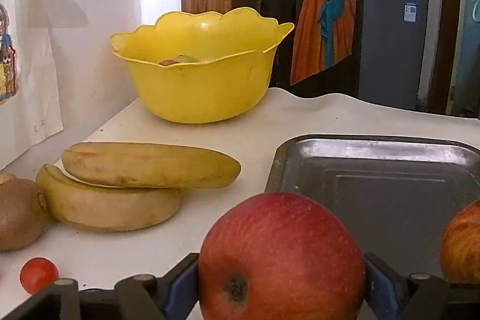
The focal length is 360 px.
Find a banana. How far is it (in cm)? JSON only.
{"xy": [94, 162], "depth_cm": 22.7}
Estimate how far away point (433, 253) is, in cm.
22.6
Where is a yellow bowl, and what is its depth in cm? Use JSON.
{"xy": [217, 78], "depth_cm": 35.3}
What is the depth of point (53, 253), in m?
0.213
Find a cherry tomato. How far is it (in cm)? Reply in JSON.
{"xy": [39, 271], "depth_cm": 17.5}
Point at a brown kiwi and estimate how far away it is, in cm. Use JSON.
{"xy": [10, 217], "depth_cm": 19.6}
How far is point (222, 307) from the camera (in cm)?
11.7
